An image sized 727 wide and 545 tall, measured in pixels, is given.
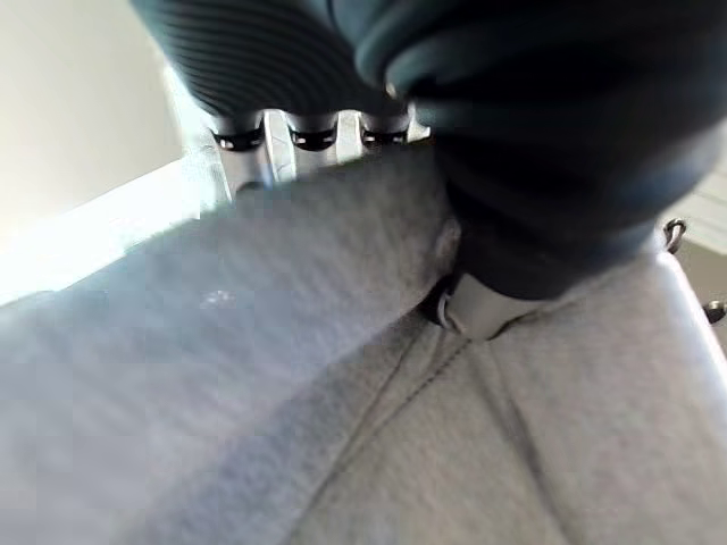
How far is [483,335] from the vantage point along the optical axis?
89 mm

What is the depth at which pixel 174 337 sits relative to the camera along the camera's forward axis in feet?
0.215

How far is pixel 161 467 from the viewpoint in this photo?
64 mm

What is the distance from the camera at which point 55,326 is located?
0.187ft

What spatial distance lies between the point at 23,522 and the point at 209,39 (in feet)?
0.286

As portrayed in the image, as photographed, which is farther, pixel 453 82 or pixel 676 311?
pixel 676 311

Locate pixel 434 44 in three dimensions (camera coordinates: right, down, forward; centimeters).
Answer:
(0.9, -3.5, 5.0)

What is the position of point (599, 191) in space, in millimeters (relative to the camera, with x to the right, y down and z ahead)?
(36, -16, 55)

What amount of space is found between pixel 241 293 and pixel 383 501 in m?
0.057

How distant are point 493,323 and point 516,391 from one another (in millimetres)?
19

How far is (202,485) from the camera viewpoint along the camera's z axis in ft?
0.227

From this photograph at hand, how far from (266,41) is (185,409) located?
70 mm

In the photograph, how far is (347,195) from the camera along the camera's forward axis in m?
0.073

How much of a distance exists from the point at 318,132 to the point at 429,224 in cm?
6.5

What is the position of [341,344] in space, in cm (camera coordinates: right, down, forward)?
(-0.7, 1.2, 8.0)

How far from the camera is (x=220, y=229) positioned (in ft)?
0.224

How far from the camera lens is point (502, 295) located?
0.256ft

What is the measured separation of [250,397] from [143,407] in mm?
18

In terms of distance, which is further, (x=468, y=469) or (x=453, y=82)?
(x=468, y=469)

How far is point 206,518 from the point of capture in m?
0.070
